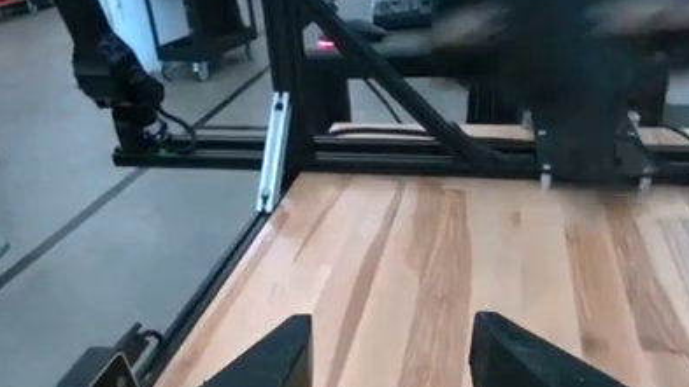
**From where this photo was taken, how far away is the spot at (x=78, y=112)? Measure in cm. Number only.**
377.6

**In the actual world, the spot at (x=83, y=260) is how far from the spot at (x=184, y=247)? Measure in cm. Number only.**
39.3

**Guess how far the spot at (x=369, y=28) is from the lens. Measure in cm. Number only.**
112.4

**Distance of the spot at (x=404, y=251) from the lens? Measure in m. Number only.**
0.572

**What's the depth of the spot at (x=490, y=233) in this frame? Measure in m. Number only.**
0.588

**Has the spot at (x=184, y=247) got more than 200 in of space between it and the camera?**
No.

